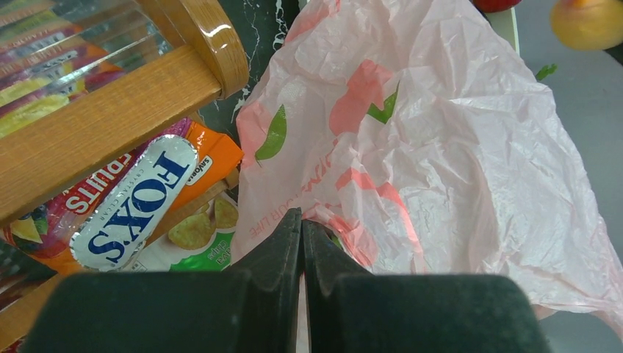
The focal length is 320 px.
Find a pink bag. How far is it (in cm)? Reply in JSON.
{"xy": [405, 139], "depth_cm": 18.8}
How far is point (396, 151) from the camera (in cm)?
18.3
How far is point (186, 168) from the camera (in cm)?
20.0
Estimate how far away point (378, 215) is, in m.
0.162
